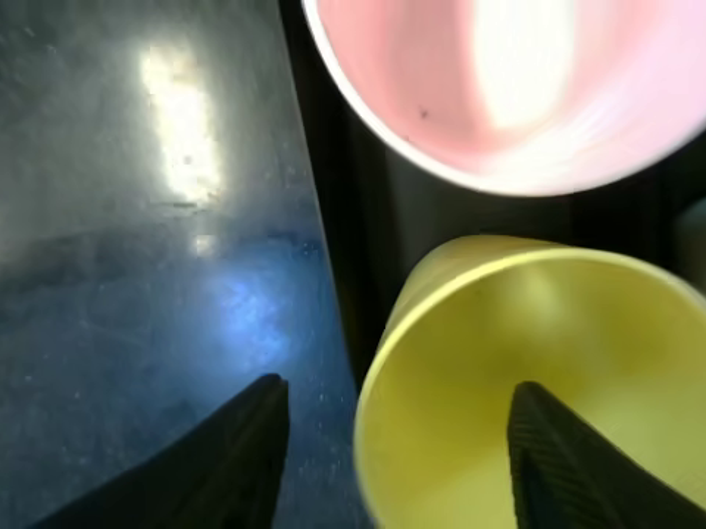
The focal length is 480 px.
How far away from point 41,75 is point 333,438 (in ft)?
0.55

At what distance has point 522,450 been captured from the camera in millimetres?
82

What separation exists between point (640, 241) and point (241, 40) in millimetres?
152

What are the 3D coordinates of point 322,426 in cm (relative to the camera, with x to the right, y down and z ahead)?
(-1.2, 6.4, 18.8)

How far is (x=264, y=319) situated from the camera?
18.1 centimetres

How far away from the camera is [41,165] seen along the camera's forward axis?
0.17 m

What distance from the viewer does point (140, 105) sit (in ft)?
0.55

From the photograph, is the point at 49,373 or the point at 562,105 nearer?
the point at 562,105

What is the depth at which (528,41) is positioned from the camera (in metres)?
0.15

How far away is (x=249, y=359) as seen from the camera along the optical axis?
18.4 centimetres

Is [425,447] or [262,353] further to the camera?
[262,353]

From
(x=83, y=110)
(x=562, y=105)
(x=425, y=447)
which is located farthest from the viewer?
(x=83, y=110)

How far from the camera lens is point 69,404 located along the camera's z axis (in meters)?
0.19

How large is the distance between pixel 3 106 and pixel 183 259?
81 mm

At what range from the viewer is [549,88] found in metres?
0.15

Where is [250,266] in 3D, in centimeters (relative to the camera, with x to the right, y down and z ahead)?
(-3.7, 0.1, 17.7)

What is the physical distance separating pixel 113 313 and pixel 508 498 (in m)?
0.15

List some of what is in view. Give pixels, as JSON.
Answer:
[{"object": "yellow cup", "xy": [621, 366]}]
